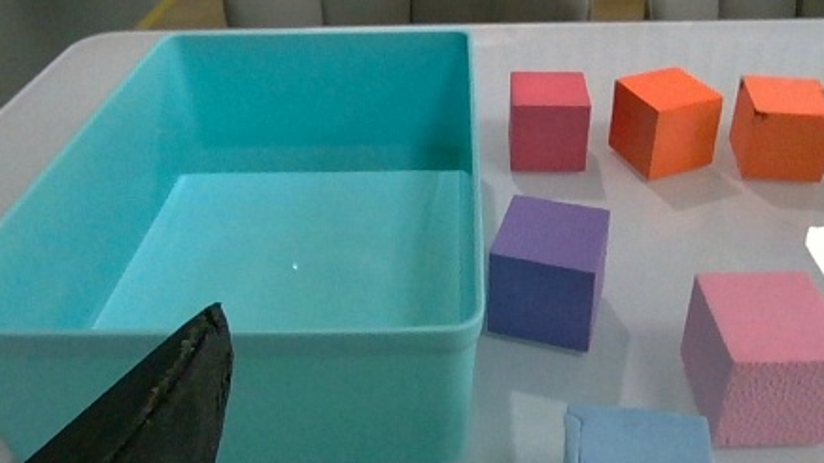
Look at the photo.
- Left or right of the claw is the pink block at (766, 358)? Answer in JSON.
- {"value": "right"}
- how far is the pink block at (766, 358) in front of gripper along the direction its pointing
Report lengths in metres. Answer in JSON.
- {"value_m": 0.168}
